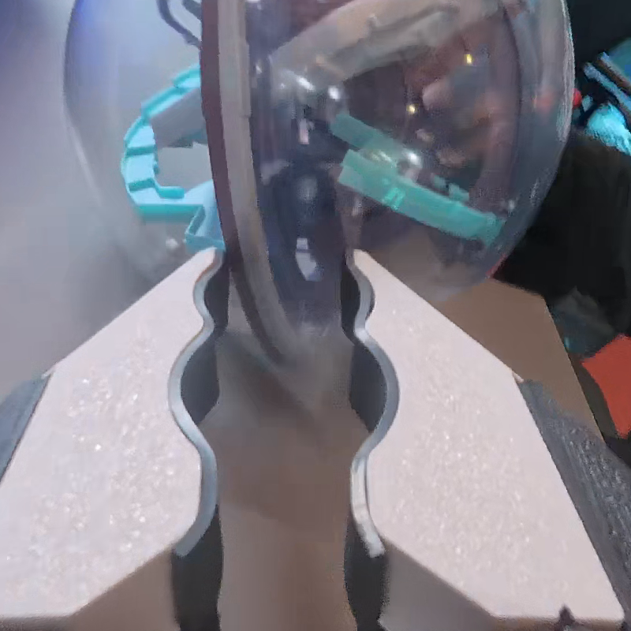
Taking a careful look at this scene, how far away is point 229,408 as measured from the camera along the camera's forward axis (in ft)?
0.697

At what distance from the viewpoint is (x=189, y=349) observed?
10.0 cm

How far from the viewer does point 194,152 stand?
14.0 centimetres

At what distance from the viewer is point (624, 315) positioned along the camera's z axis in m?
0.509
